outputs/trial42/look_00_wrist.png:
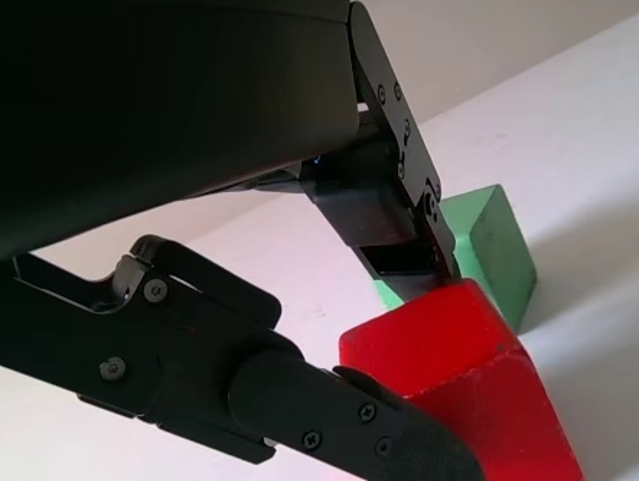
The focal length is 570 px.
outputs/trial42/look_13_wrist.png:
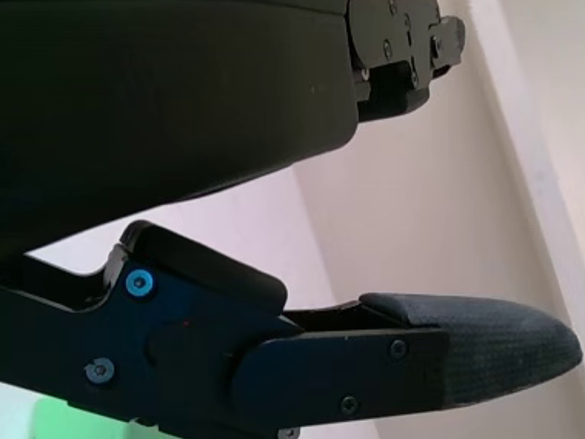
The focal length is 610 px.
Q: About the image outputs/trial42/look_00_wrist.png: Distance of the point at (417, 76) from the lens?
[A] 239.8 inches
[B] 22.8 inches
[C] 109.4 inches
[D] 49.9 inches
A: [B]
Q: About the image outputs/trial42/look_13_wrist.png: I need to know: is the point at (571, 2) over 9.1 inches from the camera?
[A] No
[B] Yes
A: [B]
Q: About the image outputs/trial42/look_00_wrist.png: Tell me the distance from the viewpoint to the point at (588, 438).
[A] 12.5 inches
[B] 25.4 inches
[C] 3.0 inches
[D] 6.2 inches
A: [D]
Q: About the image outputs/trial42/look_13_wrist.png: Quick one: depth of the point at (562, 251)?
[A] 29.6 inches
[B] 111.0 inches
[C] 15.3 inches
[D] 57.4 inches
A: [C]
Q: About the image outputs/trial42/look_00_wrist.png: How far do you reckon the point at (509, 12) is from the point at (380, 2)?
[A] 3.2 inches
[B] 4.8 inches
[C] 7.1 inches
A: [B]
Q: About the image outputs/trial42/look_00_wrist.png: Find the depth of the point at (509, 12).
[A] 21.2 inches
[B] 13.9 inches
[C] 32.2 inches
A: [A]
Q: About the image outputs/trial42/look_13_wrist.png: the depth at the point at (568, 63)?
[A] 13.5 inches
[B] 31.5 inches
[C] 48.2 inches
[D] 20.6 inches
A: [D]
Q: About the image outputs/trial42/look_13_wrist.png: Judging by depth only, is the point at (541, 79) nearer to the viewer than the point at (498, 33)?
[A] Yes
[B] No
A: [B]
